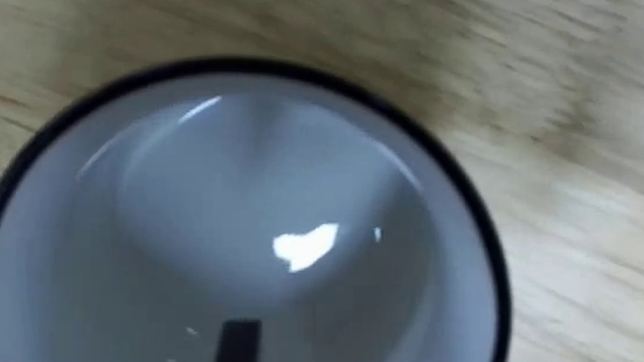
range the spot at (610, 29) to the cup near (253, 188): 100 millimetres
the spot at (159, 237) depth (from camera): 222 millimetres
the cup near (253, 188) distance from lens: 223 millimetres
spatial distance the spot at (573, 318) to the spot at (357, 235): 68 millimetres
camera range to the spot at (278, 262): 227 millimetres
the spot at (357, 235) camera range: 225 millimetres
